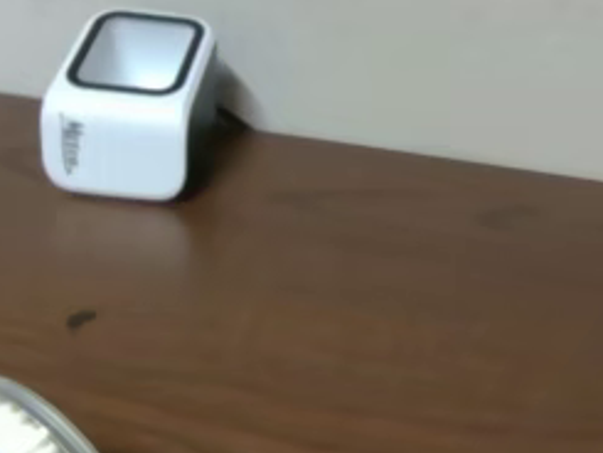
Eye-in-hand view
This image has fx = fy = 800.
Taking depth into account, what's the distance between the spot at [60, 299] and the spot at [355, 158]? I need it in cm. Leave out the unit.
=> 24.9
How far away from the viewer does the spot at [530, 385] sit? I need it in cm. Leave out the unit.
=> 37.0
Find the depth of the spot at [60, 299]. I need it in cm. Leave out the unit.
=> 42.9
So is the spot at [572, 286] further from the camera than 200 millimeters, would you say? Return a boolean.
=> true
